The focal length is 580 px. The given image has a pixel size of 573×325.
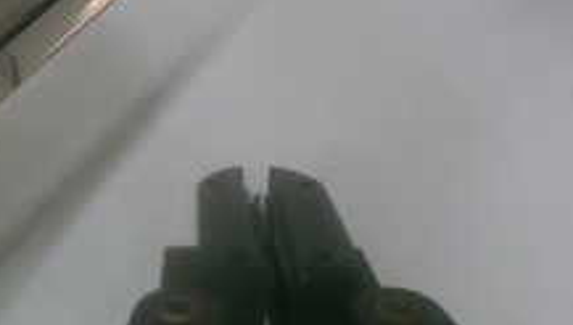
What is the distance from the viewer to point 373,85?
27.2 cm

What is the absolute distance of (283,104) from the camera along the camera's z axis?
0.830 ft

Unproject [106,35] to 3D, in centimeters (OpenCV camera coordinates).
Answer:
(-7.6, -5.4, 23.5)

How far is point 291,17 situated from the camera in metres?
0.269

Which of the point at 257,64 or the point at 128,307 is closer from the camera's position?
the point at 128,307

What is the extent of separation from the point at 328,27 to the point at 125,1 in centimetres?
9.4

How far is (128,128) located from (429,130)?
0.136 meters

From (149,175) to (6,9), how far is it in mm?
91

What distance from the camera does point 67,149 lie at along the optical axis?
215 millimetres

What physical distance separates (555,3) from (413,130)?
0.121 meters

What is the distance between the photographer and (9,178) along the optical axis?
20.4 centimetres

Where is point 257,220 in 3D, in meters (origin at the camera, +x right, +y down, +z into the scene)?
(-0.005, 0.010, 0.095)

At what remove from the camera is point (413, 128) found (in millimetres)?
271

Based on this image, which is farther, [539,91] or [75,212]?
[539,91]

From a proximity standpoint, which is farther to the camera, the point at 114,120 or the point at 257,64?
the point at 257,64

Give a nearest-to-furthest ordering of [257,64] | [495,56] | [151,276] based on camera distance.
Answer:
[151,276] < [257,64] < [495,56]

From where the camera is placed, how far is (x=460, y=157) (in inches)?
10.82

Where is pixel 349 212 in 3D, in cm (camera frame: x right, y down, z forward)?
(2.5, 2.1, 24.7)

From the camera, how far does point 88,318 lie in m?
0.198

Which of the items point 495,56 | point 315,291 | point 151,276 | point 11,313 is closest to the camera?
point 315,291

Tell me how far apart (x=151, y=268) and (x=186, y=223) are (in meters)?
0.022

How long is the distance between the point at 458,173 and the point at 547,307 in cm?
6.9

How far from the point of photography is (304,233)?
88 millimetres
